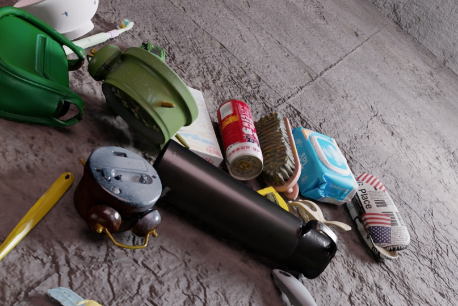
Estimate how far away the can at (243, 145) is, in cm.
77.2
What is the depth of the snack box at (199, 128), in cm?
74.4
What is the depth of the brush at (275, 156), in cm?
80.3
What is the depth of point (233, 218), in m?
0.597
